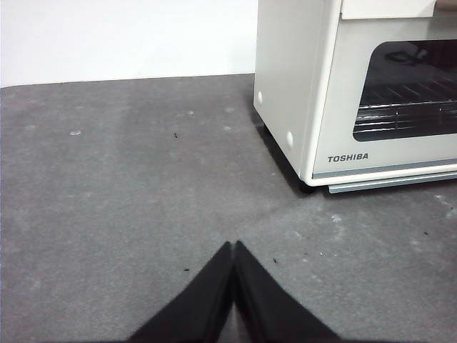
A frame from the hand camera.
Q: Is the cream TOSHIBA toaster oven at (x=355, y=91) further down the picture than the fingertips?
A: no
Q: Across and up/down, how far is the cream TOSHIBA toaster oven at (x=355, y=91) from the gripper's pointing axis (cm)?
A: right by 10, then up by 4
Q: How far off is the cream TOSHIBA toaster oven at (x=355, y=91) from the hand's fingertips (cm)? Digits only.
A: 20
